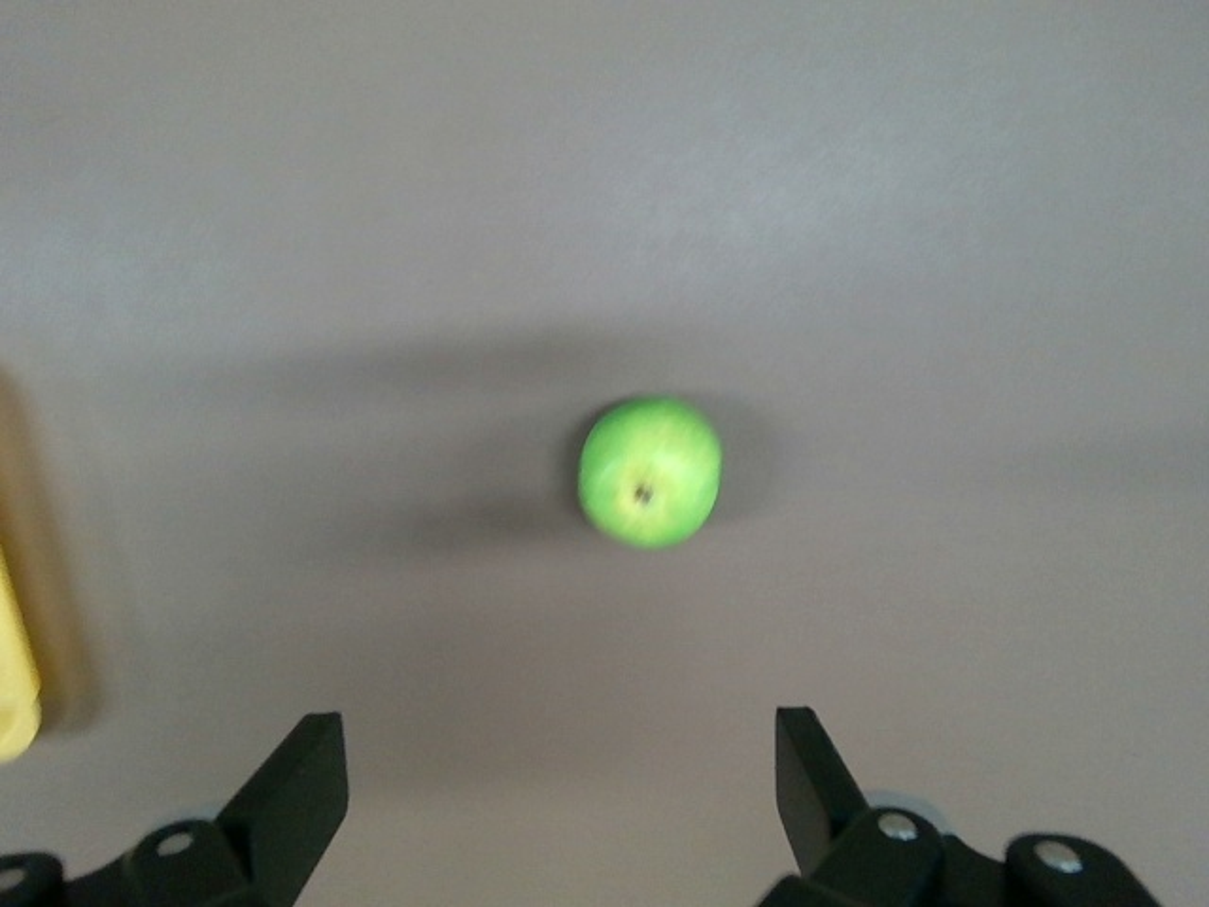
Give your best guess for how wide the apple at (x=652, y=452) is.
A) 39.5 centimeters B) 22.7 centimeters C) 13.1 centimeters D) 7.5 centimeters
D
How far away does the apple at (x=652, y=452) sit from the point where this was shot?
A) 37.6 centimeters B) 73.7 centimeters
A
